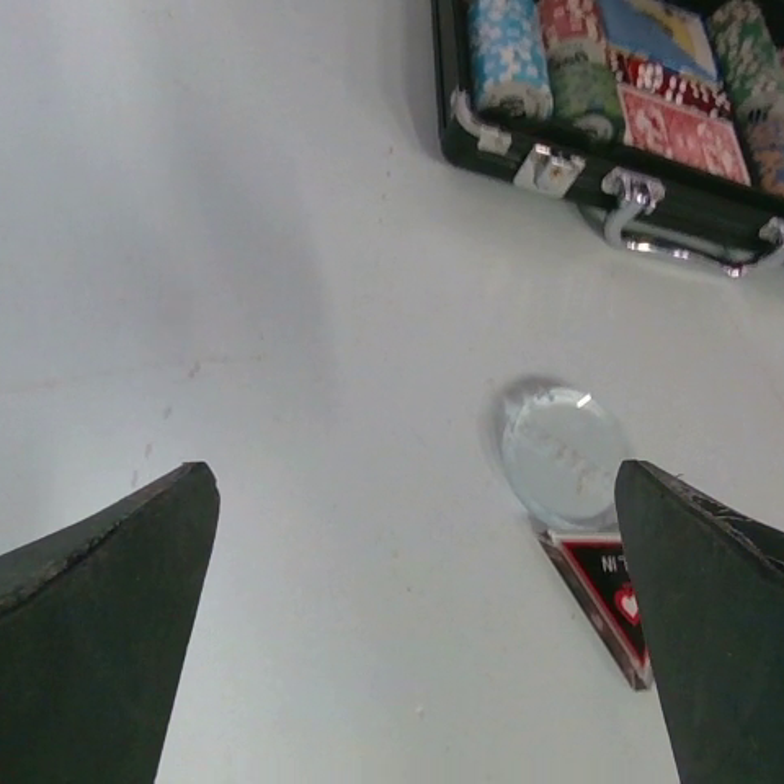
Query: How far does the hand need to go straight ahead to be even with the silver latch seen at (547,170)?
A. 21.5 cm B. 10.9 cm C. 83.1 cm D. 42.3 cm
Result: A. 21.5 cm
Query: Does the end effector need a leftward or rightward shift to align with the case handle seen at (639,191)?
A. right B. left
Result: A. right
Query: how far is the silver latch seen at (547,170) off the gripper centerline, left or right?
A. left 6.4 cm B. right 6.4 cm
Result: B. right 6.4 cm
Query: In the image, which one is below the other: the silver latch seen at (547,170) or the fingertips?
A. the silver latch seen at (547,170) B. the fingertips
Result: B. the fingertips
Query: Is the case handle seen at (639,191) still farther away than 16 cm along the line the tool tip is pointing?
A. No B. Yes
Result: B. Yes
